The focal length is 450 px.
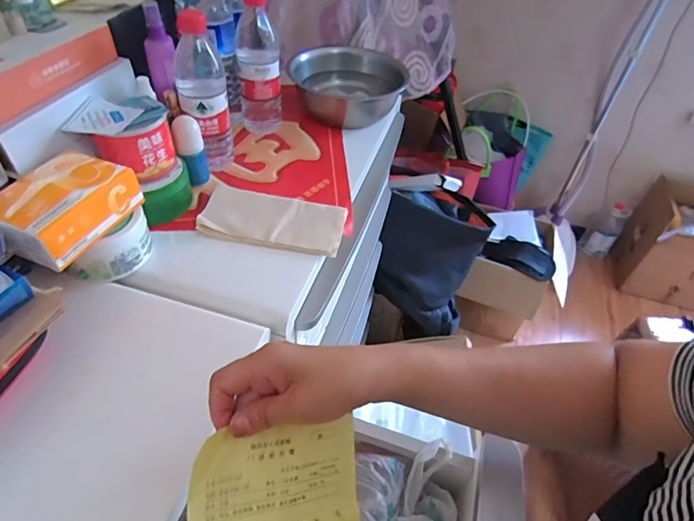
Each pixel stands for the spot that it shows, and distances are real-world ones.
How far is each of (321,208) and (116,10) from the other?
341 millimetres

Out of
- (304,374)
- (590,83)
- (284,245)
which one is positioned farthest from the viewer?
(590,83)

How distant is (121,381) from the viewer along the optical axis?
0.443 m

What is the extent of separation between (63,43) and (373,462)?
548 mm

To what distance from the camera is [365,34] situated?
2.773 ft

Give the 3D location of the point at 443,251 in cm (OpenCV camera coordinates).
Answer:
(24.9, -2.3, 115.2)

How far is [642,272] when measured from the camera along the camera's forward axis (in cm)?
178.4

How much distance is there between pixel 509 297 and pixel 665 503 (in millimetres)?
1215

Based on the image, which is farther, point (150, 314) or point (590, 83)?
point (590, 83)

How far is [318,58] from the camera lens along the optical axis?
801mm

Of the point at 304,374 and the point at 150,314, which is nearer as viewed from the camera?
the point at 304,374

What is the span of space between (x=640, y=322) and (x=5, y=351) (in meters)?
1.177

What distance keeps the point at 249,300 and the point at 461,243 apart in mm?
786

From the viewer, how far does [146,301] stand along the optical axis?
481 millimetres

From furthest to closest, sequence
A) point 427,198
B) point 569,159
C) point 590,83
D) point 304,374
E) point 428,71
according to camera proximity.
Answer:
point 569,159
point 590,83
point 427,198
point 428,71
point 304,374

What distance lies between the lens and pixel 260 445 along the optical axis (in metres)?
0.326

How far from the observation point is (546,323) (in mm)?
1722

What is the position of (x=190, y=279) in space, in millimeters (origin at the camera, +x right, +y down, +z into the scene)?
(-179, 21, 508)

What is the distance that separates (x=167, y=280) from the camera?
507 millimetres

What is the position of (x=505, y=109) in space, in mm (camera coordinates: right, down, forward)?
(609, -582, 1716)

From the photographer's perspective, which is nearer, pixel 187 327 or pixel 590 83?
pixel 187 327

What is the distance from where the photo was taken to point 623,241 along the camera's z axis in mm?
1807

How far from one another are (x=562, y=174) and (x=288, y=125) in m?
1.484
